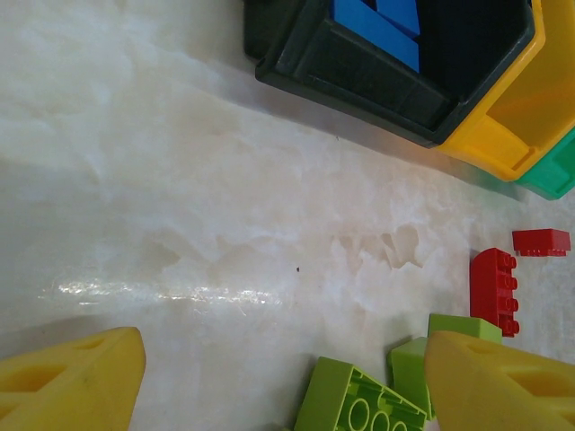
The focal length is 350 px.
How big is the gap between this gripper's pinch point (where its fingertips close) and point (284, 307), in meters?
0.058

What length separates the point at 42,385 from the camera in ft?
0.237

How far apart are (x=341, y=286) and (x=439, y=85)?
0.385ft

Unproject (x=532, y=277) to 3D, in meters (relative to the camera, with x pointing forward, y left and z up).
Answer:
(0.365, -0.262, -0.061)

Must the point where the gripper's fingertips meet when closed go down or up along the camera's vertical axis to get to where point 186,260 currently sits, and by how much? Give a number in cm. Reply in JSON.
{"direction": "up", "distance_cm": 1.9}

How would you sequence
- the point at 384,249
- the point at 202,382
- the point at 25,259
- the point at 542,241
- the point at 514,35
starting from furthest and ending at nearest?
the point at 542,241 → the point at 384,249 → the point at 514,35 → the point at 202,382 → the point at 25,259

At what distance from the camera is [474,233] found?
0.935 ft

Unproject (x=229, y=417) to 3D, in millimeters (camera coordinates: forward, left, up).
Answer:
(129, 19, -73)

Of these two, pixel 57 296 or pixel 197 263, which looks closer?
pixel 57 296

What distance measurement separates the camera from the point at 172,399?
11.7 cm

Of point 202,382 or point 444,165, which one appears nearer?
point 202,382

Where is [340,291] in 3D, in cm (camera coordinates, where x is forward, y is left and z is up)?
(17.6, -2.9, -3.6)

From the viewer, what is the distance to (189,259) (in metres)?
0.127

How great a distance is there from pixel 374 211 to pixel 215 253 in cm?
10.4

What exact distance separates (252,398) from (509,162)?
0.234m

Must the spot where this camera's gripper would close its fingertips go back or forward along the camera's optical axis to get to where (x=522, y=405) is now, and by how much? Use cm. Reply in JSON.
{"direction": "back", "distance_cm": 3.5}

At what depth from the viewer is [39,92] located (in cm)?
10.3

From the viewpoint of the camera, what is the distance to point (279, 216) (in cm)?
15.6

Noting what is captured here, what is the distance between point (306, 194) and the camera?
0.168 metres

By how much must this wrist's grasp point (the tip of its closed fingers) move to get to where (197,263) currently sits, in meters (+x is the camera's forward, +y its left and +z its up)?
(0.035, 0.031, 0.018)

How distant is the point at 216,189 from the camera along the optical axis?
0.450 feet

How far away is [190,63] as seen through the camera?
136mm

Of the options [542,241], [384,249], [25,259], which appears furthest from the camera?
[542,241]

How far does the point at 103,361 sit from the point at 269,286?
8.1 cm

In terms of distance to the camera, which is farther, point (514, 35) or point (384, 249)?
point (384, 249)

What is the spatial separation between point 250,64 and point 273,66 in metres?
0.040

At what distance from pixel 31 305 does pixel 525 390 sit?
0.384 feet
